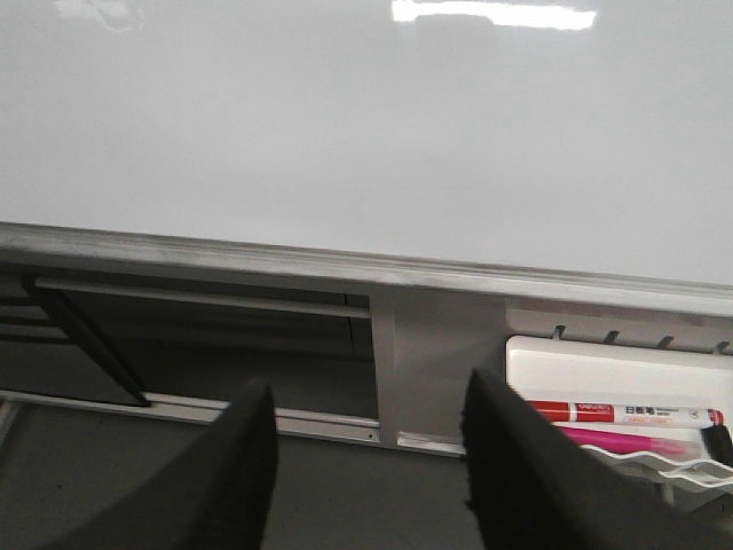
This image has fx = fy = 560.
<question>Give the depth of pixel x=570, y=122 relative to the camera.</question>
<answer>It's 11.2 in away.</answer>
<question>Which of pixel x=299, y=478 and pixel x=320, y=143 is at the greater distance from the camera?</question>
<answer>Farther: pixel x=299, y=478</answer>
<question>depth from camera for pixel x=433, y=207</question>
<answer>Close to 12.6 in.</answer>
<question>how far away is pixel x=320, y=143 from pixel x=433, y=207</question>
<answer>That's roughly 2.9 in.</answer>
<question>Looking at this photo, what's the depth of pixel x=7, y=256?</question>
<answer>The camera is 15.1 in from pixel x=7, y=256.</answer>
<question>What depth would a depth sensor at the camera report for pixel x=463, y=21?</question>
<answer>Maybe 10.6 in.</answer>
